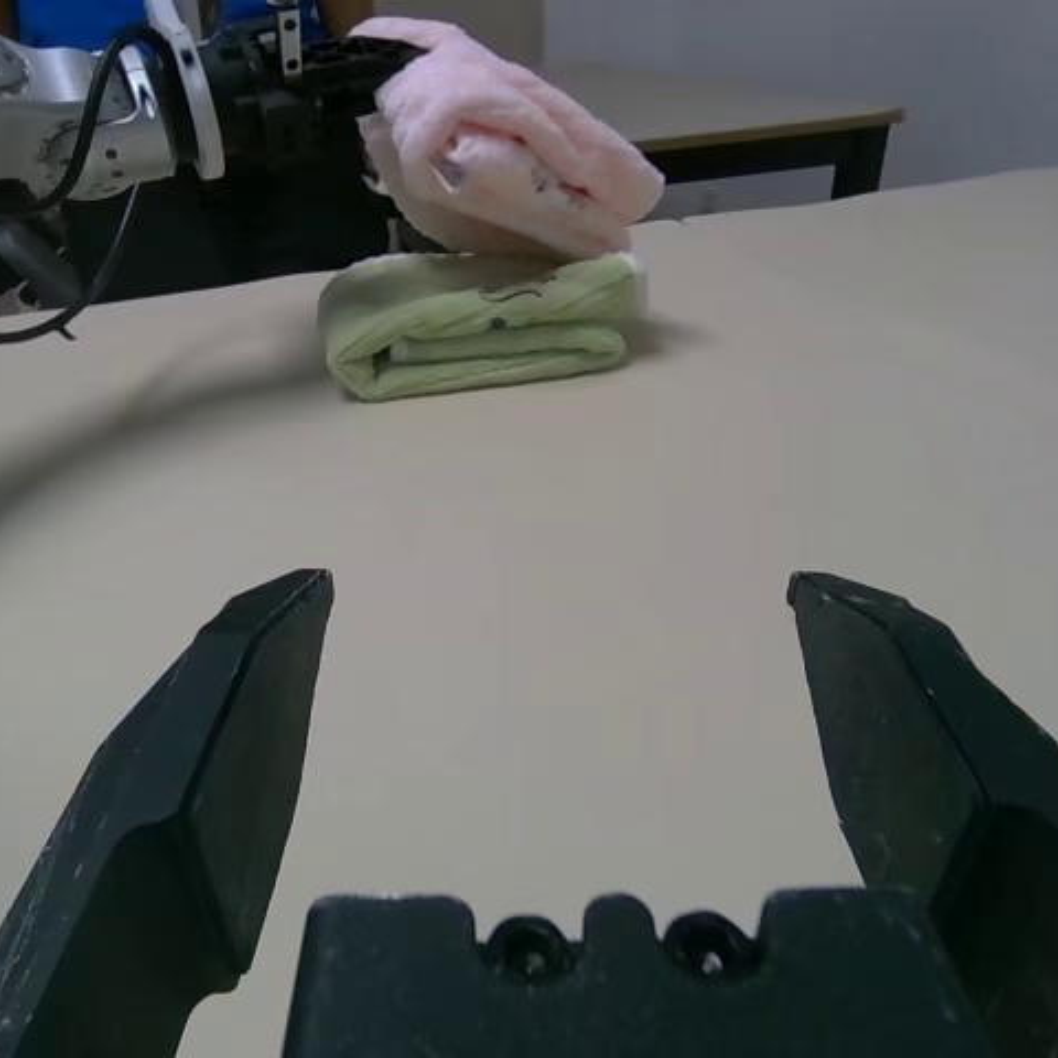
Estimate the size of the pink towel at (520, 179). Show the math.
Actual span ≈ 16.2 cm
Opposite edges: (380, 93), (628, 246)
Span in the image = √((628 - 380)² + (246 - 93)²) = 291 px
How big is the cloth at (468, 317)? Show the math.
Actual span ≈ 18.3 cm
Opposite edges: (325, 336), (645, 295)
Span in the image = √((645 - 325)² + (336 - 295)²) = 323 px
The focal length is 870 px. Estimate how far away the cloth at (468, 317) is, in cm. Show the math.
Distance from the camera = focal length × actual span / span in the image = 870 × 18.3 / 323 = 49.3 cm
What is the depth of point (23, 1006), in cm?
6.2
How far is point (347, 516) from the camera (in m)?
0.363
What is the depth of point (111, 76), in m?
0.377
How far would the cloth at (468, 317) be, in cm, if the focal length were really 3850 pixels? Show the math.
Distance from the camera = focal length × actual span / span in the image = 3850 × 18.3 / 323 = 218.1 cm
